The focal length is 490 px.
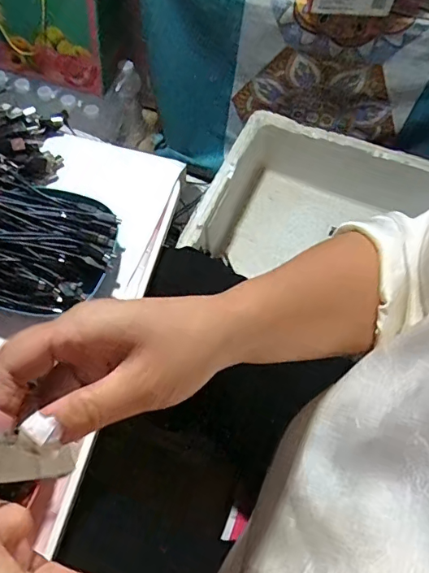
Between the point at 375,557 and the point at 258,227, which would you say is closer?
the point at 375,557

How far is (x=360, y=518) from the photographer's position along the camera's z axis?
27.3cm

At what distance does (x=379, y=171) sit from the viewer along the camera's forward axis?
864 millimetres

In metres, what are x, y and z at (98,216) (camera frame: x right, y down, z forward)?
(-0.115, -0.069, 0.475)

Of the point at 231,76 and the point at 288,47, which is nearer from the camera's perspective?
the point at 288,47

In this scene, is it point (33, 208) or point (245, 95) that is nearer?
point (33, 208)

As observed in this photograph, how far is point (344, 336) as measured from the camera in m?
0.356

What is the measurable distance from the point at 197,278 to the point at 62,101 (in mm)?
649

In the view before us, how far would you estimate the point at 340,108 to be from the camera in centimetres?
89.2

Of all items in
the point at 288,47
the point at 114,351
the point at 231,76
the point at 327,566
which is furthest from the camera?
the point at 231,76

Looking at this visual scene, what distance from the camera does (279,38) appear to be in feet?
2.548

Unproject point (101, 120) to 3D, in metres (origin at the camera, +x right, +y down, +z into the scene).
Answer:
(-0.256, -0.375, 1.065)

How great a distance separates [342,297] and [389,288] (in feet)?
0.141

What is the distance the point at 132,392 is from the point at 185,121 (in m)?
0.805

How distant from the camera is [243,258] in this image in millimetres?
916

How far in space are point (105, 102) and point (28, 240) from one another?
2.253 ft

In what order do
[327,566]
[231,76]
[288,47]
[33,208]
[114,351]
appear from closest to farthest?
[114,351] < [327,566] < [33,208] < [288,47] < [231,76]

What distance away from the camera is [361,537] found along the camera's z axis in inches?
10.45

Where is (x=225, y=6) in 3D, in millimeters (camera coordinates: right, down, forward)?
(18, -442, 738)

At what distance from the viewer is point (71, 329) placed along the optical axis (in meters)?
0.244

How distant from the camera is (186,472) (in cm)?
56.3

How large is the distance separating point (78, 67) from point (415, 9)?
620 millimetres

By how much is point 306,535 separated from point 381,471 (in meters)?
0.061
